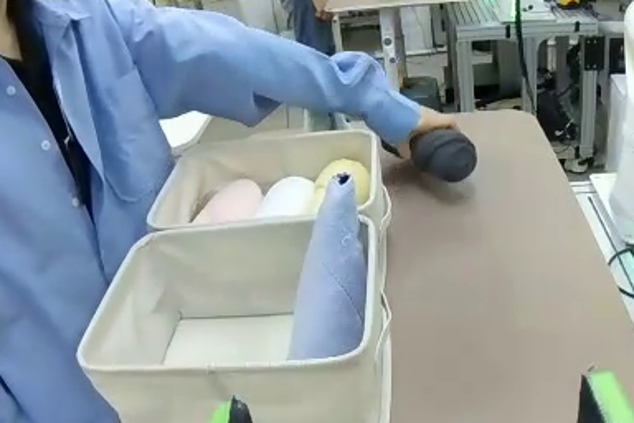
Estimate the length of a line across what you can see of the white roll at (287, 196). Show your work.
Real size ≈ 6.8 cm
Edges: (265, 198), (313, 195)
Size in the image = √((313 - 265)² + (198 - 195)²) = 48 px
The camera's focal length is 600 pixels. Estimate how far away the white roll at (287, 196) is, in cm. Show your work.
Depth = focal length × real size / size in the image = 600 × 6.8 / 48 = 85.0 cm
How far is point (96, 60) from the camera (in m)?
0.660
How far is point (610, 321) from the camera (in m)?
0.657
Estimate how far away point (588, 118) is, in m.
2.546
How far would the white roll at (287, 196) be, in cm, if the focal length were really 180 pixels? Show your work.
Depth = focal length × real size / size in the image = 180 × 6.8 / 48 = 25.5 cm
